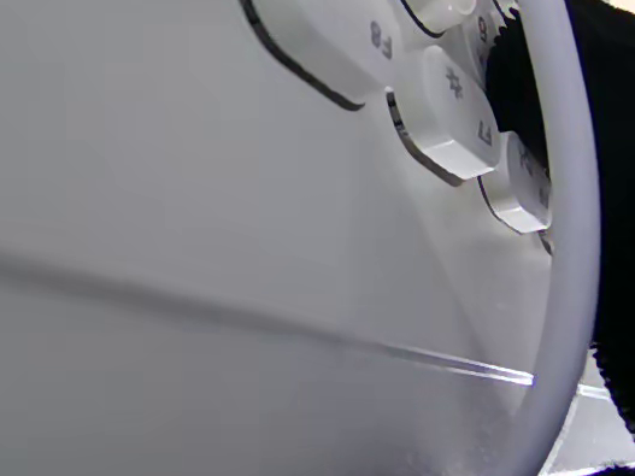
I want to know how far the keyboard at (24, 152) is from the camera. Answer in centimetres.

4.8 cm.

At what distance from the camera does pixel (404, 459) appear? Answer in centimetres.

7.6 cm.

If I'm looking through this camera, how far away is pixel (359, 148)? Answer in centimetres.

7.8 cm.

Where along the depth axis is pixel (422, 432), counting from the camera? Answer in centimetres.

7.9 cm.

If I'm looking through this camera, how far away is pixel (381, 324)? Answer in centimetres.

7.7 cm.

